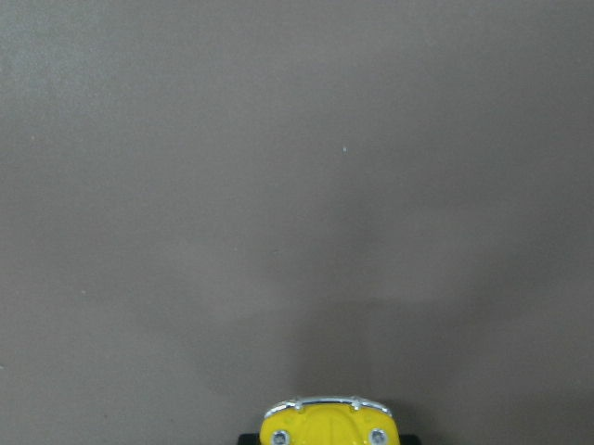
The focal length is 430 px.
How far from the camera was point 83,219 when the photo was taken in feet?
0.578

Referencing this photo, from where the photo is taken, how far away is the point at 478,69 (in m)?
0.172

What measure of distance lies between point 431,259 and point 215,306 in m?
0.089

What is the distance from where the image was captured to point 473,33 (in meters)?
0.171

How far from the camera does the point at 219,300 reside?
0.577 ft

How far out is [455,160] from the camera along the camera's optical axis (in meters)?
0.173

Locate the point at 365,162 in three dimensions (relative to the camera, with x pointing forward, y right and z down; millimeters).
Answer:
(173, 27, -25)

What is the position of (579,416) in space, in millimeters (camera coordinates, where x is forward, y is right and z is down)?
(174, 115, 79)

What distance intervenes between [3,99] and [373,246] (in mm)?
163

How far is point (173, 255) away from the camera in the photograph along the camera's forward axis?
176 mm

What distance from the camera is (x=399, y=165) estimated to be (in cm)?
17.3

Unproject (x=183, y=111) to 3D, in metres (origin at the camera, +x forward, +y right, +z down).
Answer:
(0.174, -0.046, -0.046)

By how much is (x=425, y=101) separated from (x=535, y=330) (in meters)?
0.103

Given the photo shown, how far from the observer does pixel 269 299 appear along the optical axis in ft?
0.576

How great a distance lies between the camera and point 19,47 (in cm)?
17.5

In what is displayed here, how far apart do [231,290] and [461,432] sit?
110mm

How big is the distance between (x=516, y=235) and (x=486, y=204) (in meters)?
0.017

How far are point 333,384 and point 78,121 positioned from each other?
149 mm
